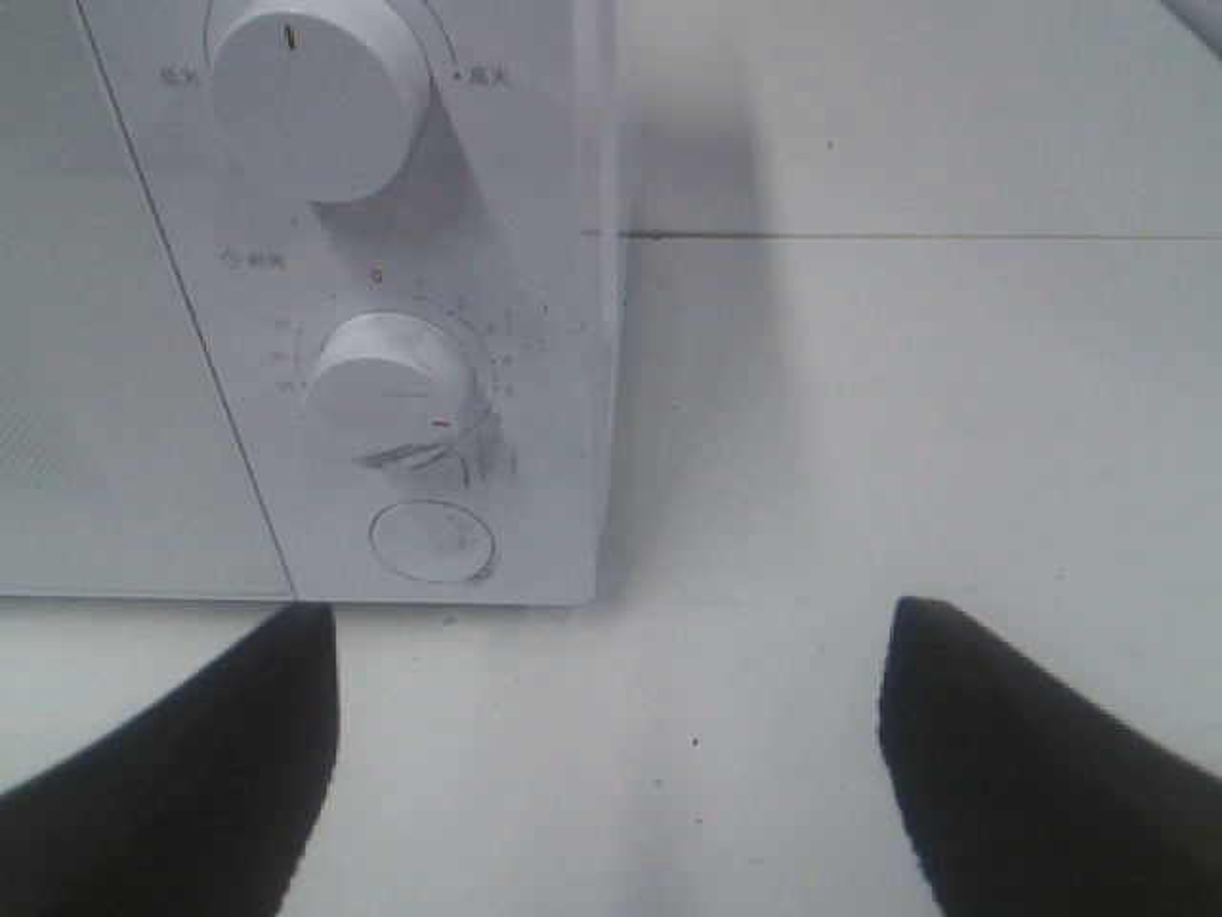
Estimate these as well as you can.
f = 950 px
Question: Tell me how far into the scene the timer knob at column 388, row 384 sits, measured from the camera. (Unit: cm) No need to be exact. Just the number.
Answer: 22

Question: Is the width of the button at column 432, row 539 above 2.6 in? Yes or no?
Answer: No.

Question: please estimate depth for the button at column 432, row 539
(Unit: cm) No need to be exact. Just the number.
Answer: 28

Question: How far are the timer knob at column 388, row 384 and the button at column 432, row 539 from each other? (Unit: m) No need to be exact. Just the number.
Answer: 0.07

